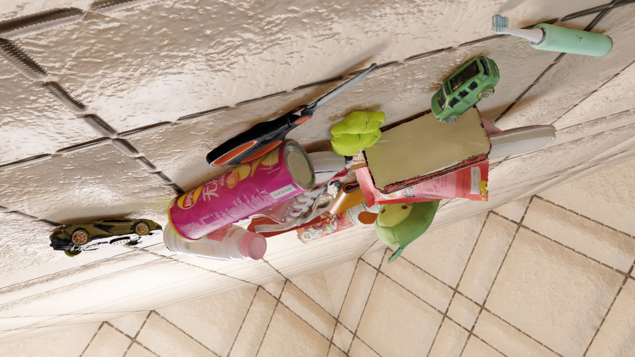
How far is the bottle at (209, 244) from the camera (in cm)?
72.1
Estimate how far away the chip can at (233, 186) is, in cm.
62.7
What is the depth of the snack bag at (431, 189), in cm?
73.4
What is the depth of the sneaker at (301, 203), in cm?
70.7
